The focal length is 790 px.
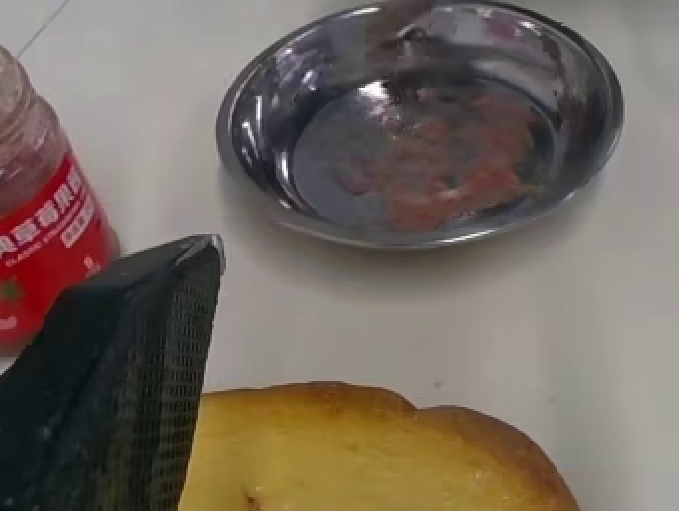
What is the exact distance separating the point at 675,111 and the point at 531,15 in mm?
66

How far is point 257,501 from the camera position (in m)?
0.19

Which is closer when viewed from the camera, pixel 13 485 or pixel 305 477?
pixel 13 485

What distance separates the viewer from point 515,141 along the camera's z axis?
0.921ft

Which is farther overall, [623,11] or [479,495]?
[623,11]

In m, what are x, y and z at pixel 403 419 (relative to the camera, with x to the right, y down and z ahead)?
(0.016, 0.039, 0.193)

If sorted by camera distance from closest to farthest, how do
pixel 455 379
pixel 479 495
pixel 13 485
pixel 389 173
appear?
pixel 13 485
pixel 479 495
pixel 455 379
pixel 389 173

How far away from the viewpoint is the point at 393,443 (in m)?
0.19

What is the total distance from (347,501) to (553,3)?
9.99 inches

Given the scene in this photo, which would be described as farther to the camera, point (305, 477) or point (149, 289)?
point (305, 477)

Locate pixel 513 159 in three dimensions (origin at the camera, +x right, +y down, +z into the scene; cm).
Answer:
(6.1, -3.4, 27.5)

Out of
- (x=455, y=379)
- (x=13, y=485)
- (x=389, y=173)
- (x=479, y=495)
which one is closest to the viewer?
(x=13, y=485)

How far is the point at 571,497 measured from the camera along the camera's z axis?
179 mm

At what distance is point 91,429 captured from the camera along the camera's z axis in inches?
2.64

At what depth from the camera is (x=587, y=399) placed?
0.21 metres

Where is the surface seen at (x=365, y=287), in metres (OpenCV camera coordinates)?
(0.009, 0.010, 0.251)

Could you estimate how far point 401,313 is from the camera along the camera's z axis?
9.53 inches

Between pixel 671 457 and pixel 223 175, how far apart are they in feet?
0.59

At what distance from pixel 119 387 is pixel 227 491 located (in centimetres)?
12.6

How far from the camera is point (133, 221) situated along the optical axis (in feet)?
0.95

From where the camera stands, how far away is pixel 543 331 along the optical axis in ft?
0.75

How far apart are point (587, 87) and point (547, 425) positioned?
0.411 ft

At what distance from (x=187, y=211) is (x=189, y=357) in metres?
0.20
